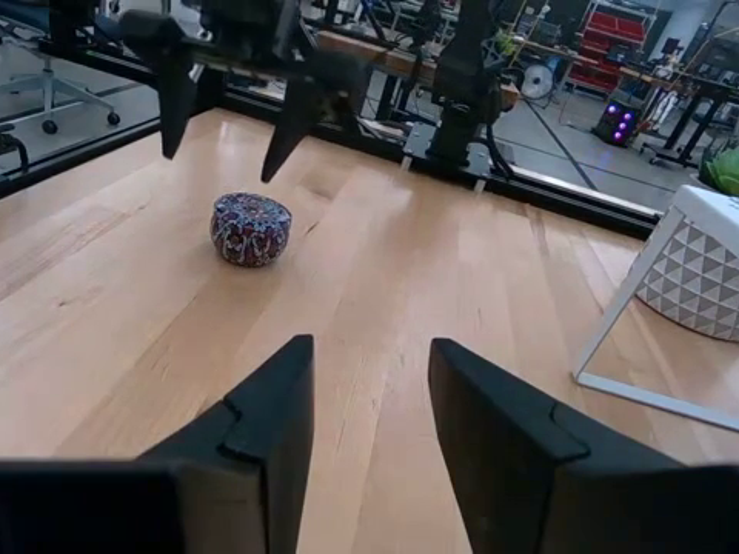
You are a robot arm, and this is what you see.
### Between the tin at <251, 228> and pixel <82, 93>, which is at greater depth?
pixel <82, 93>

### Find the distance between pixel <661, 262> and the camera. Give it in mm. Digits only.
522

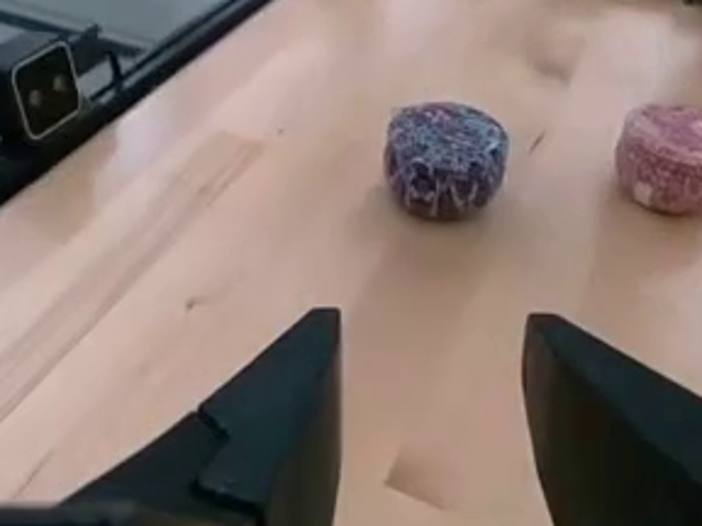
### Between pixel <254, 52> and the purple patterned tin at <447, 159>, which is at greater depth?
pixel <254, 52>

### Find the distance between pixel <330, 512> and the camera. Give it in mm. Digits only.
97

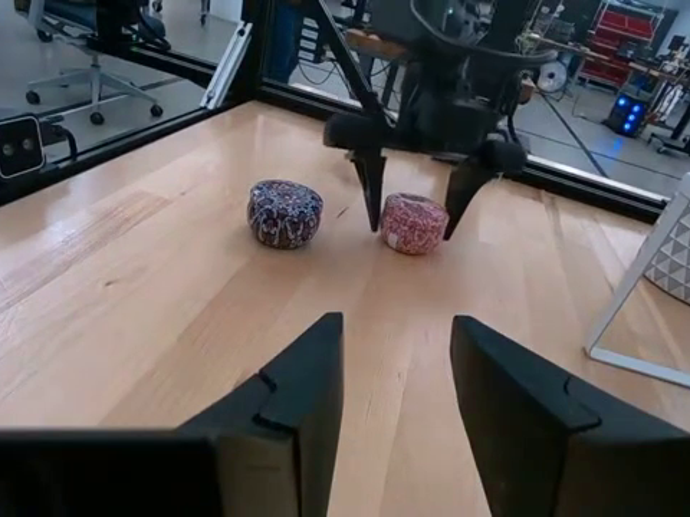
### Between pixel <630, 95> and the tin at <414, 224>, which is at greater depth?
pixel <630, 95>

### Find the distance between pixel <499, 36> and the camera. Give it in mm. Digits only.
367

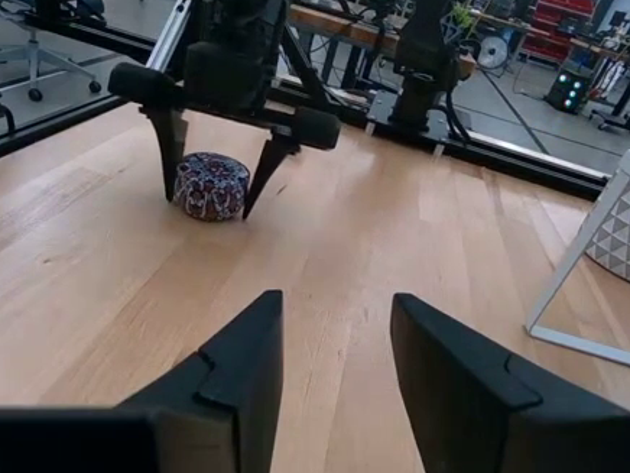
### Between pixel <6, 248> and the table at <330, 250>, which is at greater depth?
table at <330, 250>

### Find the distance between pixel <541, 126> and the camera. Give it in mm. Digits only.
3559

